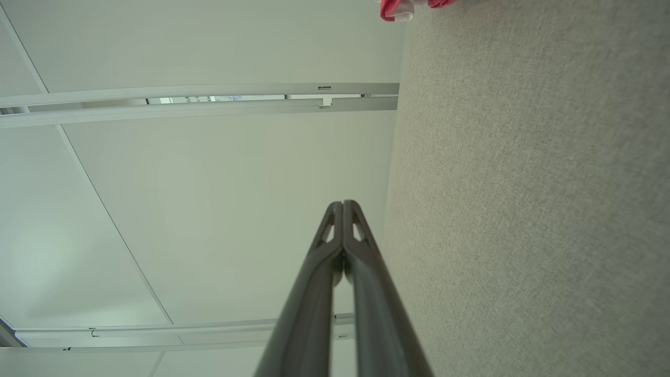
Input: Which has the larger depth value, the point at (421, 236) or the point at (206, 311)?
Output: point at (206, 311)
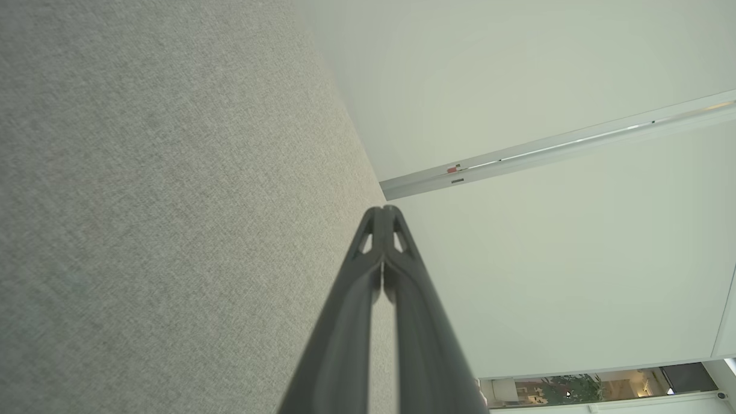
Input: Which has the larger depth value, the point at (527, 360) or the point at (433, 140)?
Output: point at (527, 360)
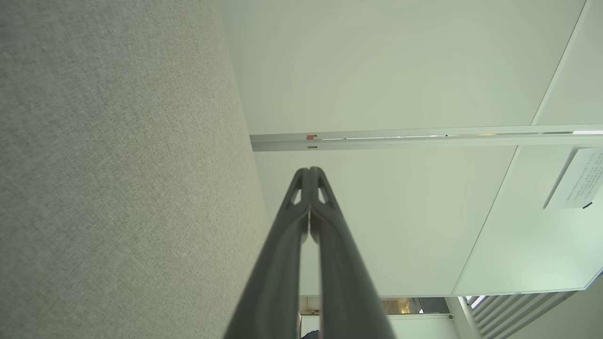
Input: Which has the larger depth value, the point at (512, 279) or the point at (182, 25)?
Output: point at (512, 279)
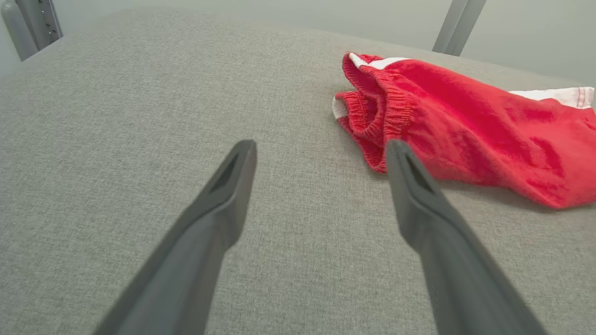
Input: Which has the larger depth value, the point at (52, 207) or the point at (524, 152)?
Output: point at (524, 152)
